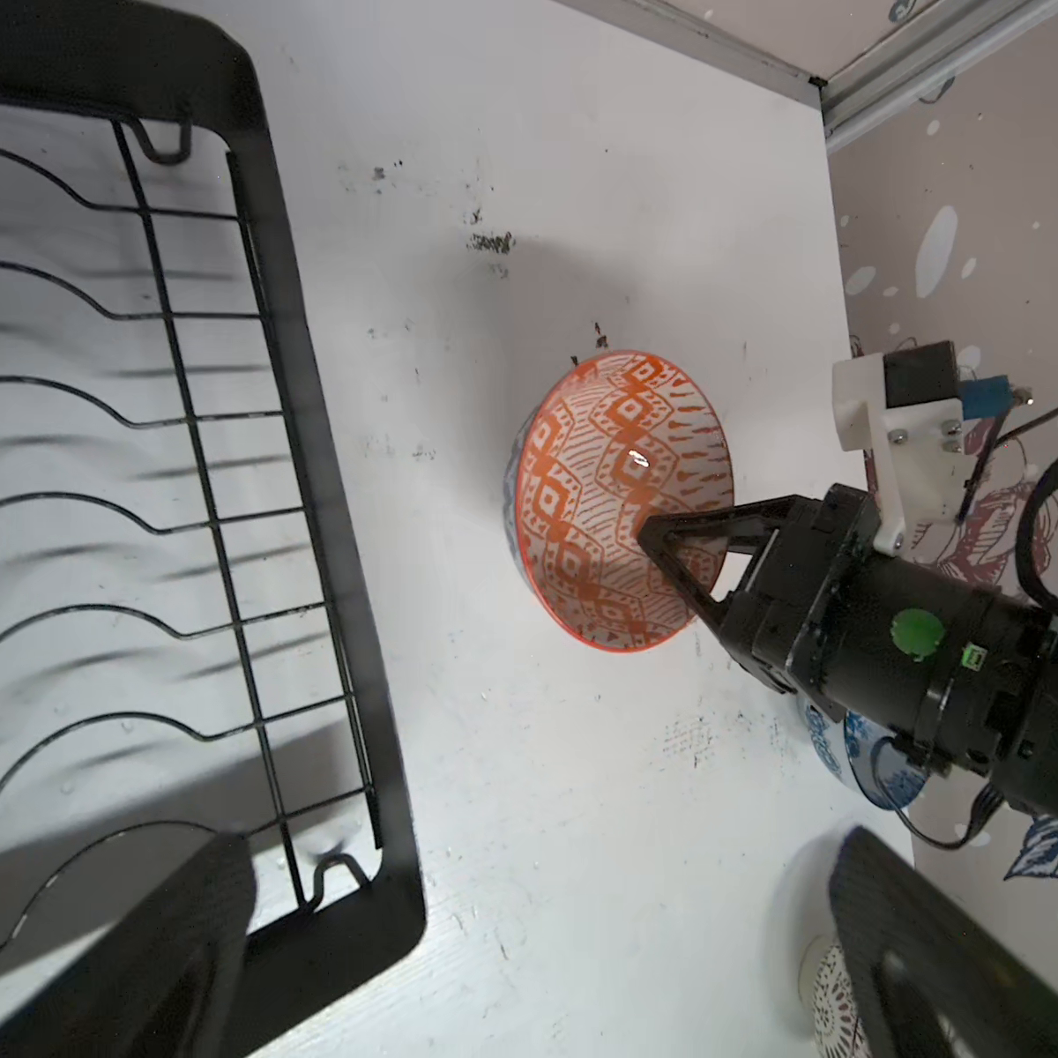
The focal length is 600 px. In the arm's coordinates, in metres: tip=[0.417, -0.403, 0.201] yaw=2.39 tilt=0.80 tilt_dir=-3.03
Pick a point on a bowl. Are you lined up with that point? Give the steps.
Bowl: pixel (620, 512)
Where the gripper would land if lowered straight down: (286, 694)
Error right in the picture ≈ 0.138 m
Error up in the picture ≈ 0.075 m
Picture right, in the arm's axes = (cos(yaw), sin(yaw)) = (cos(2.39), sin(2.39)) = (-0.731, 0.683)
Picture up, in the arm's axes = (-sin(yaw), cos(yaw)) = (-0.683, -0.731)
Move = error right × picture right + error up × picture up = 0.138 × (-0.731, 0.683) + 0.075 × (-0.683, -0.731) = (-0.152, 0.039) m
Target = tip + move = (0.417, -0.403) + (-0.152, 0.039) = (0.265, -0.364) m
Length of the move = √((-0.152)² + 0.039²) = 0.157 m
Lined up (within 0.02 m)? 0.157 ≥ 0.02, so no
